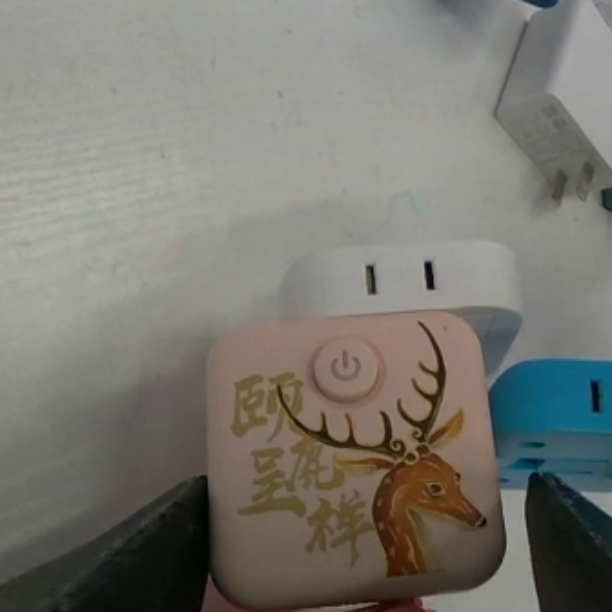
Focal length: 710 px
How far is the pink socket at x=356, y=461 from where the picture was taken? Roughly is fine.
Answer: 133 mm
